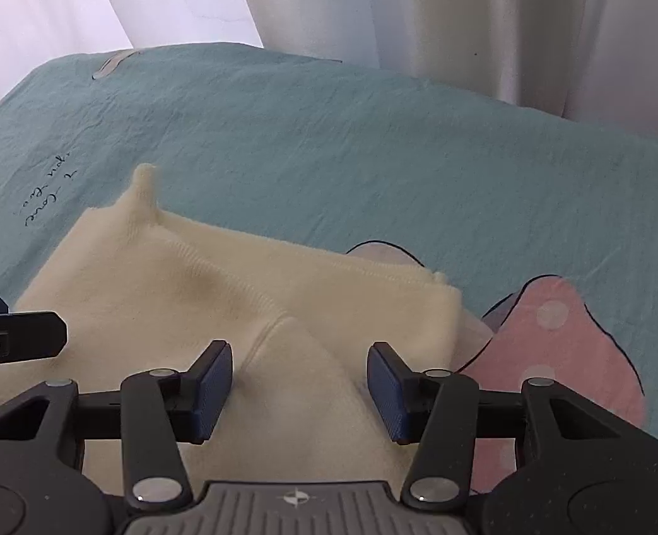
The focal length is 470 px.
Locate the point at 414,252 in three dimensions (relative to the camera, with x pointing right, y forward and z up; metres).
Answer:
(0.044, 0.238, 0.007)

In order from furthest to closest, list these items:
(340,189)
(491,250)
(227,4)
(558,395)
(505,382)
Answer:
1. (227,4)
2. (340,189)
3. (491,250)
4. (505,382)
5. (558,395)

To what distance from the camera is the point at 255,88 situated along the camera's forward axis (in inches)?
14.50

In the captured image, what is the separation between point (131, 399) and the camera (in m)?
0.082

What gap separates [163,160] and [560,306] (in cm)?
29.2

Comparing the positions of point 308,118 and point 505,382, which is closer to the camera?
point 505,382

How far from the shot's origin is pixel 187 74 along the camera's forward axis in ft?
1.354

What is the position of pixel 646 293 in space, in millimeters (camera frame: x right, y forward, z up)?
(157, 193, -15)

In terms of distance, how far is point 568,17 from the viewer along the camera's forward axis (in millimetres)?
311

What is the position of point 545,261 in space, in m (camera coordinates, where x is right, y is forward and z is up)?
(0.109, 0.219, 0.002)

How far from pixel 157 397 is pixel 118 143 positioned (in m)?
0.350

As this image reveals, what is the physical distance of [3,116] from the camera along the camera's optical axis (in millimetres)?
513

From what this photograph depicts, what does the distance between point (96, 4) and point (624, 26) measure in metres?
0.626

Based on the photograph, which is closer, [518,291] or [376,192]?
[518,291]

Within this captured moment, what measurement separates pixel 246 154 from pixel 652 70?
34.6cm

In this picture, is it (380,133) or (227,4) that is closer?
(380,133)

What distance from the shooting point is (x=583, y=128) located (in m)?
0.268

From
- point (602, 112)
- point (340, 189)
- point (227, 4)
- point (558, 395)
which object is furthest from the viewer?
point (227, 4)

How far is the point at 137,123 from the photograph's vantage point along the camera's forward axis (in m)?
0.384

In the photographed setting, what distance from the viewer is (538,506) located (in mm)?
53

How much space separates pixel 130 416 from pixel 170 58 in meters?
0.466

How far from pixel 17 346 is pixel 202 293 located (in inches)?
3.27

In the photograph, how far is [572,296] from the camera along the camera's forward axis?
0.203 meters
